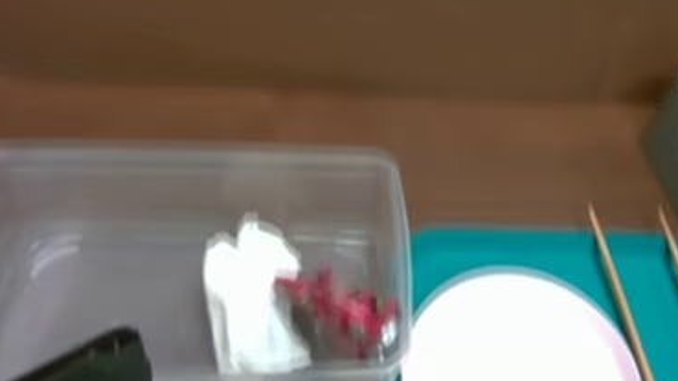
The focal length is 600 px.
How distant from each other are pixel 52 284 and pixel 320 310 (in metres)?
0.234

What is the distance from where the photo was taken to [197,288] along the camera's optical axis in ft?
1.714

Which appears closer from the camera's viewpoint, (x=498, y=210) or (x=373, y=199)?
(x=373, y=199)

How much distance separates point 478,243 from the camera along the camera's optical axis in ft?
1.793

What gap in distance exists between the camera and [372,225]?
536 mm

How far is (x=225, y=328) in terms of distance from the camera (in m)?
0.473

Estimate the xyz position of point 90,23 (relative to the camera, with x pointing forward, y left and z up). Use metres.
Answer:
(0.663, 0.256, 0.176)

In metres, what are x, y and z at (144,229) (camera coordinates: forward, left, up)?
(0.552, 0.164, -0.032)

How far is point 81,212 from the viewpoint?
1.761 feet

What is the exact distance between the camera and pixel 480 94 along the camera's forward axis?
0.699 m

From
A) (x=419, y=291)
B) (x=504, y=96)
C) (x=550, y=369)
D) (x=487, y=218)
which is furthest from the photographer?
(x=504, y=96)

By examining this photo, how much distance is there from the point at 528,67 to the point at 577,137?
100 millimetres

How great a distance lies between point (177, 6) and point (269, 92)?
13.1 centimetres

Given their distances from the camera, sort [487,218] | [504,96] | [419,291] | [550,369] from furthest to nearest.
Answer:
[504,96], [487,218], [419,291], [550,369]

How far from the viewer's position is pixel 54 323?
503mm

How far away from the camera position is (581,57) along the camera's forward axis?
25.59 inches

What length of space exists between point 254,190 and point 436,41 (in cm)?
27.3

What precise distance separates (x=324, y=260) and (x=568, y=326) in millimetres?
218

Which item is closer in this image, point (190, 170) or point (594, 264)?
point (190, 170)

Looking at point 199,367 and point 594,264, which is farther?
point 594,264

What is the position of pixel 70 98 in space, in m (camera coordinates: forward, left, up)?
(0.685, 0.282, 0.100)

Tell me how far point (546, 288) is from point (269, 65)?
39.0 cm

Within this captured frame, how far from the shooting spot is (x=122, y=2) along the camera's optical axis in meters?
0.640
